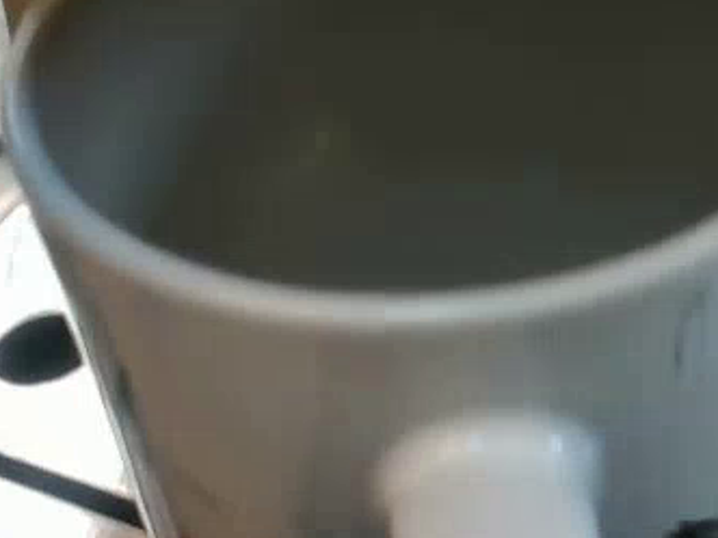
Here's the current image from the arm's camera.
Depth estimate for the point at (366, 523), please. 0.106 meters
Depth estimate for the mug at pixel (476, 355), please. 0.096 meters
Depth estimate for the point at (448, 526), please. 0.090 meters
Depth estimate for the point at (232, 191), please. 0.165 meters
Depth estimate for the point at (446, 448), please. 0.097 meters
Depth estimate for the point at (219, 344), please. 0.103 meters
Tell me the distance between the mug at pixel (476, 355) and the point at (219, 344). 0.020 meters
